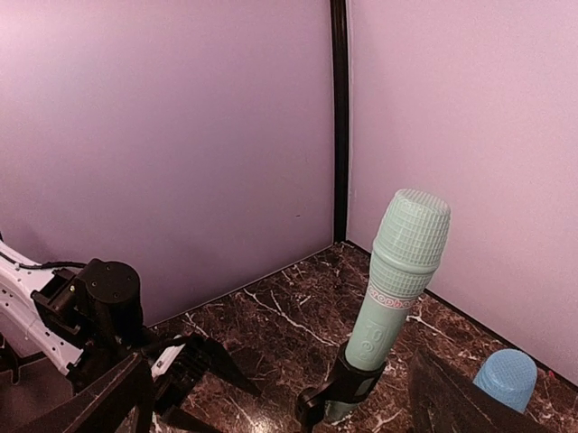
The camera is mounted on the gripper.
Which vertical direction in the frame gets the black clip at (348,383) over to the mint-green plastic microphone at (412,234)?

up

State whether the fingertips appear to the right or left of the mint-green plastic microphone at (412,234) in the image.

left

Tell me if the black clip at (348,383) is on the left or right side of the fingertips as seen in the image.

right

